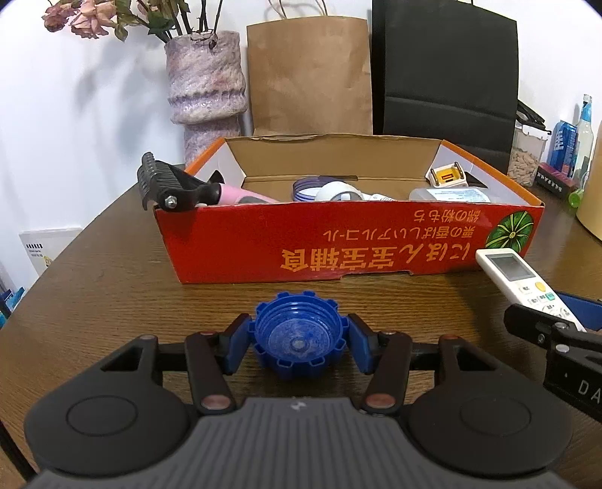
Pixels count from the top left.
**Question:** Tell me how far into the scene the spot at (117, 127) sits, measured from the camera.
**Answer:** That's 48 centimetres.

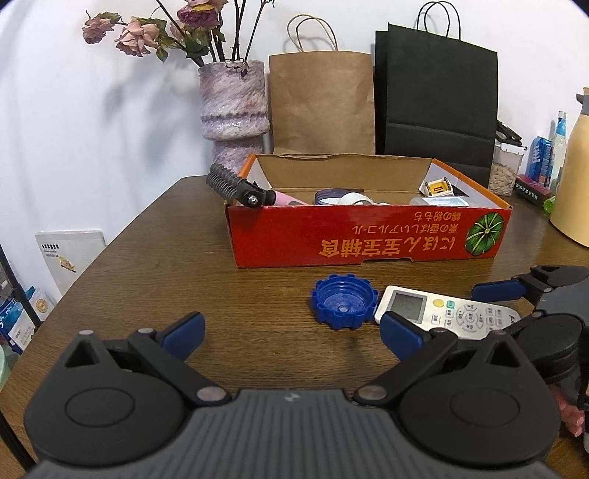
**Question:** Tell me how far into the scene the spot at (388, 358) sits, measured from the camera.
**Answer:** That's 18 centimetres.

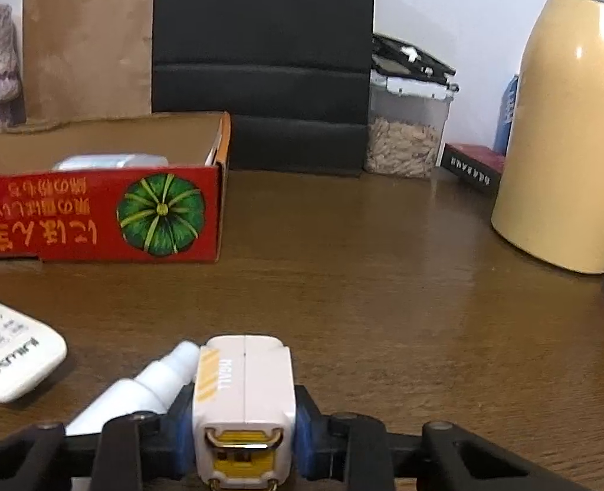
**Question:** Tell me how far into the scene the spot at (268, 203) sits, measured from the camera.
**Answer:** That's 41 centimetres.

